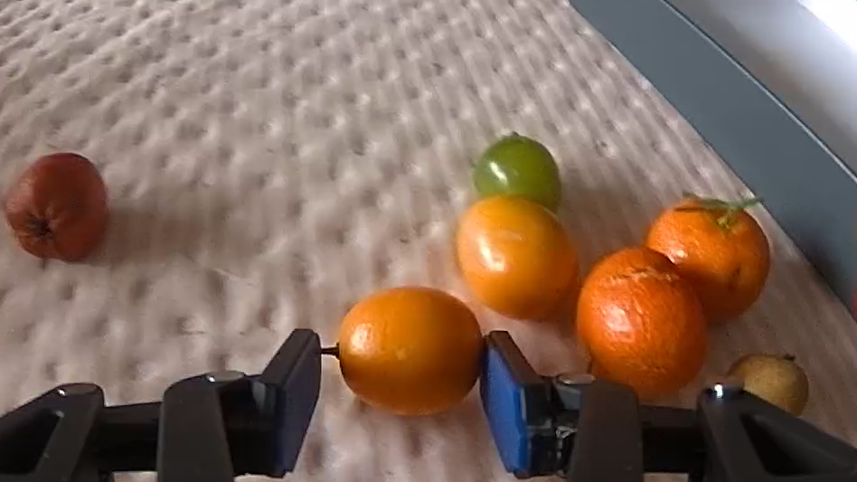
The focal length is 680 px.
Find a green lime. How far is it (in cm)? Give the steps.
Location: (516, 166)
Edges: (477, 161), (560, 177)
Apparent size = √((560 − 477)² + (177 − 161)²) = 85 px
True size ≈ 2.6 cm
Distance from the camera = focal length × true size ÷ apparent size = 680 × 2.6 ÷ 85 = 20.8 cm
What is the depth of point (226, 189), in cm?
22.6
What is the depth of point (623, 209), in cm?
22.5
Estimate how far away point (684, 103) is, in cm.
26.0
